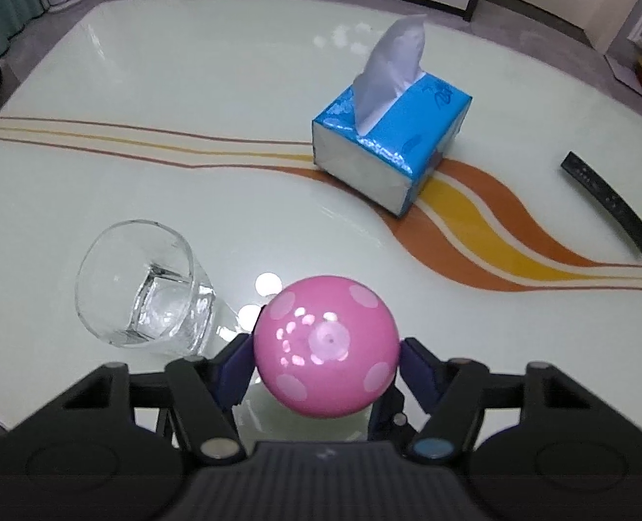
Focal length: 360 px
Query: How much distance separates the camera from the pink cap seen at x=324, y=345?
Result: Approx. 12 centimeters
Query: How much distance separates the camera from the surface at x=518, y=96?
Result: Approx. 42 centimeters
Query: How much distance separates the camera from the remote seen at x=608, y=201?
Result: Approx. 34 centimeters
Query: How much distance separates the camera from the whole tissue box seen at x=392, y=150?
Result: Approx. 27 centimeters
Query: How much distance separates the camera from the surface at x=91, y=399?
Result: Approx. 7 centimeters
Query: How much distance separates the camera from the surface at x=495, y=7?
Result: Approx. 144 centimeters
